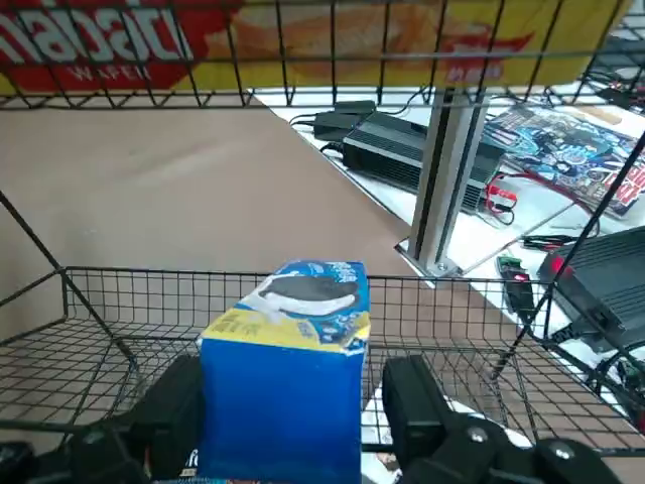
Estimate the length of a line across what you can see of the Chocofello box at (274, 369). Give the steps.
Real size ≈ 5.0 cm
Endpoints: (203, 366), (361, 374)
Size in the image = √((361 − 203)² + (374 − 366)²) = 158 px
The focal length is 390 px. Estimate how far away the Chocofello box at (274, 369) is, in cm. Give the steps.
Distance from the camera = focal length × real size ÷ size in the image = 390 × 5.0 ÷ 158 = 12.3 cm
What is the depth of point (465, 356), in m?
0.43
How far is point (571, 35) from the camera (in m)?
0.10
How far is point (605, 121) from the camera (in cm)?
77.7
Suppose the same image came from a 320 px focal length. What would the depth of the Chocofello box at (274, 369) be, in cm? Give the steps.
Distance from the camera = focal length × real size ÷ size in the image = 320 × 5.0 ÷ 158 = 10.1 cm
